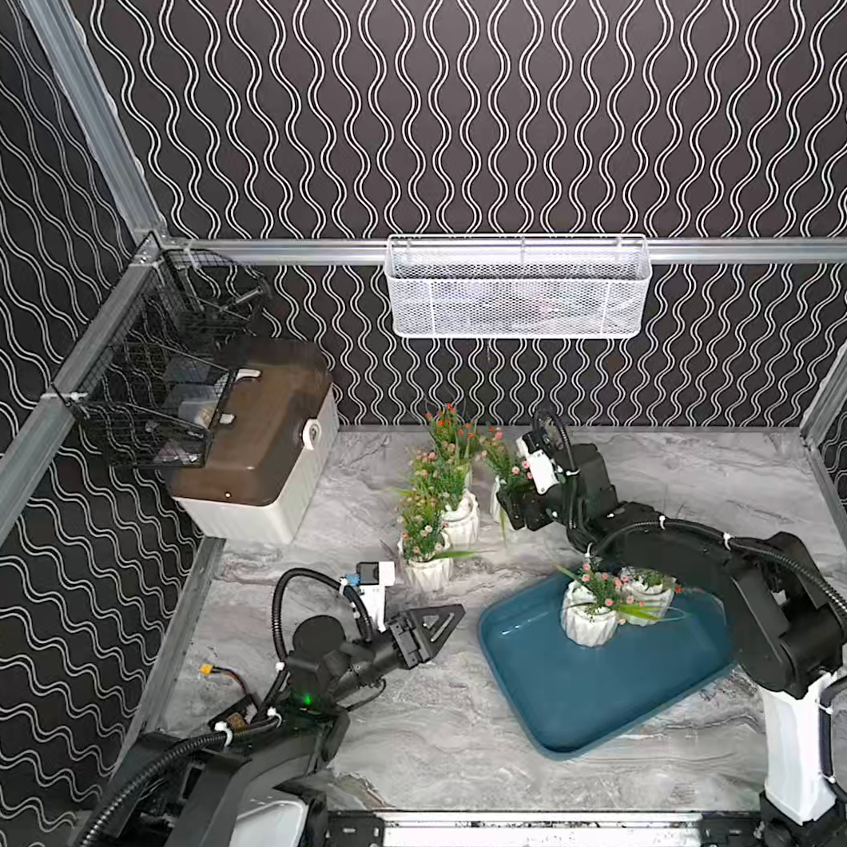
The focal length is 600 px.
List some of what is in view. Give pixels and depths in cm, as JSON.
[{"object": "brown storage box lid", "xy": [286, 381], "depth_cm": 101.1}]
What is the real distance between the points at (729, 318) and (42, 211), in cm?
102.7
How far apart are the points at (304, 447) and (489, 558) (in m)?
0.37
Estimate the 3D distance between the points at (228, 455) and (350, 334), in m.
0.31
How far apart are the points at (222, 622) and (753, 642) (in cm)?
80.5
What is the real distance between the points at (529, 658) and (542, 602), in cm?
8.9
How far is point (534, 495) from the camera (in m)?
0.88
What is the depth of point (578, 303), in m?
0.97
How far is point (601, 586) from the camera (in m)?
0.88
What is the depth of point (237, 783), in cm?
46.0
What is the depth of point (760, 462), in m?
1.18
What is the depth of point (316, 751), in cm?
63.9
